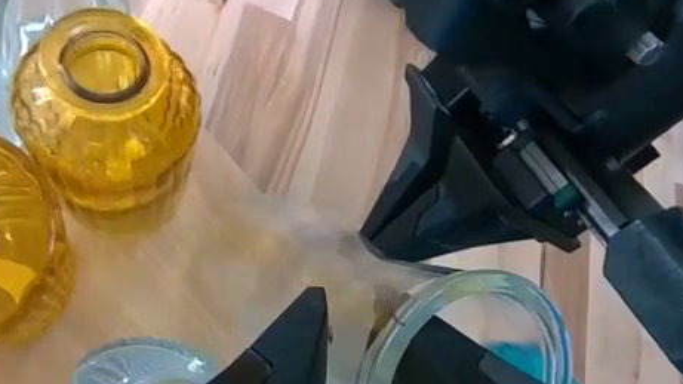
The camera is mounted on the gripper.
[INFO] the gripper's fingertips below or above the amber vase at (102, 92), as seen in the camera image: below
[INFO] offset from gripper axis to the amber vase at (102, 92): 7.3 cm left; 4.5 cm up
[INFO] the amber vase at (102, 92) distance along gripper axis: 4.9 cm
